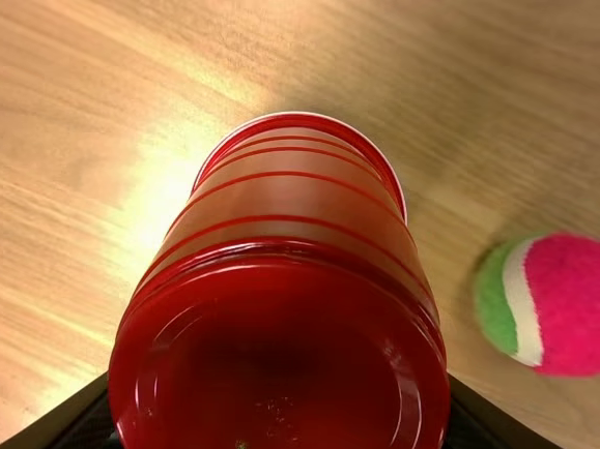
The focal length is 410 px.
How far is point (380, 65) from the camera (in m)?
0.184
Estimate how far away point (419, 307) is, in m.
0.065
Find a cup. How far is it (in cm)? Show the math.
Pixel: (279, 361)
Edge pixels: (129, 304), (434, 304)
Span in pixels = 434 - 129 = 305 px
Physical span ≈ 5.3 cm
Distance = focal length * physical span / span in pixels = 410 * 5.3 / 305 = 7.1 cm
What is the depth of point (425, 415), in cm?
6.9
